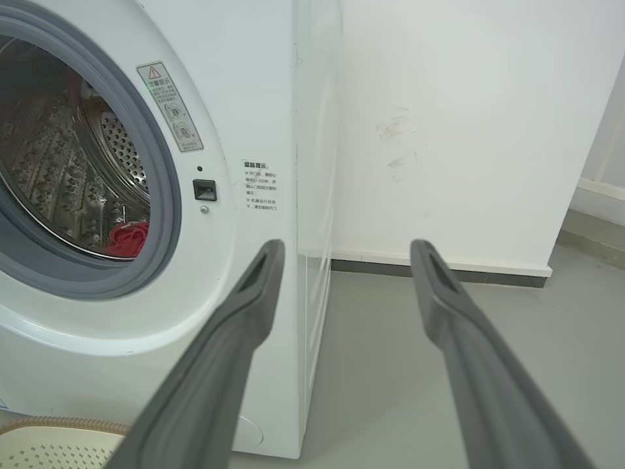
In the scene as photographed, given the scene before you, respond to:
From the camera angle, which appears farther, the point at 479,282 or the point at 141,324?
the point at 479,282

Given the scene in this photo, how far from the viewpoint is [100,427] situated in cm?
46.6

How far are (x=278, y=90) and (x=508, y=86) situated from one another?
0.756m

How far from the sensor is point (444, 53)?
2.472ft

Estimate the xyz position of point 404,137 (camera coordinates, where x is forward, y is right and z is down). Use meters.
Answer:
(0.861, 0.253, -0.267)

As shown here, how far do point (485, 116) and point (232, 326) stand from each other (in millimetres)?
922

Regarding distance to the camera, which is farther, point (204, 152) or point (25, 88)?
point (25, 88)

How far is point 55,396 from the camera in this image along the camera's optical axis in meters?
0.553

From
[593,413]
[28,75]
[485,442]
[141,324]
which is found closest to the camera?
[485,442]

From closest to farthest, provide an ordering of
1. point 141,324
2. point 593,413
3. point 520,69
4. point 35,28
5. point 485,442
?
1. point 485,442
2. point 35,28
3. point 141,324
4. point 593,413
5. point 520,69

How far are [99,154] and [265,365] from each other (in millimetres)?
592

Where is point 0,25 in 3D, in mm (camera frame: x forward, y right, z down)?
(305, -291, -195)

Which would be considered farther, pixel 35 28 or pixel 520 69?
pixel 520 69

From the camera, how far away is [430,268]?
9.5 centimetres

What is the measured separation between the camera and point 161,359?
0.460 m

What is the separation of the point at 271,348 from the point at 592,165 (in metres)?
1.532

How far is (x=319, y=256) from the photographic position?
0.572 m

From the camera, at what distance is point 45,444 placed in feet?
1.584

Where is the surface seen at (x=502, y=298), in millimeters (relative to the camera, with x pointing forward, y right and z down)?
(937, 586, 197)

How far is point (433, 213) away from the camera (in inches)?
36.94

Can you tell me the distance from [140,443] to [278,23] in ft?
0.913

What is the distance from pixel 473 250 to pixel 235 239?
33.63 inches

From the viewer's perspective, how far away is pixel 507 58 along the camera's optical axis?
2.398 ft
